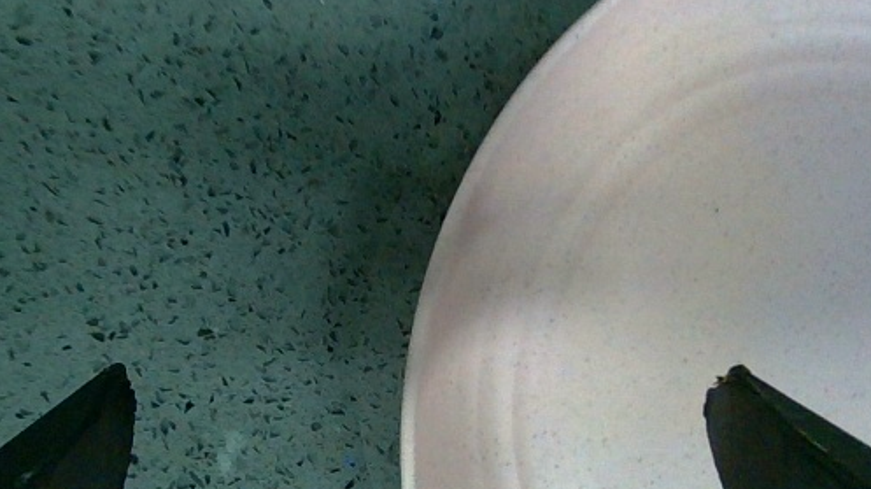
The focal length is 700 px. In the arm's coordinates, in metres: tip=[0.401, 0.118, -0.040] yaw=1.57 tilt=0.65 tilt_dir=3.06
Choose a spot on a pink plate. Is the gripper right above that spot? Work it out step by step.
Pink plate: at (686, 204)
Where the gripper would land: (376, 370)
Error right in the image: about 0.073 m
Error up in the image: about 0.040 m
Image right, in the arm's axes = (cos(yaw), sin(yaw)) = (cos(1.57), sin(1.57)) = (0.001, 1.000)
Image up, in the arm's axes = (-sin(yaw), cos(yaw)) = (-1.000, 0.001)
Move = error right * image right + error up * image up = 0.073 * (0.001, 1.000) + 0.040 * (-1.000, 0.001) = (-0.040, 0.073) m
Target = tip + move = (0.401, 0.118) + (-0.040, 0.073) = (0.361, 0.191) m
Length of the move = sqrt((-0.040)^2 + 0.073^2) = 0.083 m
Lined up (within 0.02 m)? 0.083 >= 0.02, so no
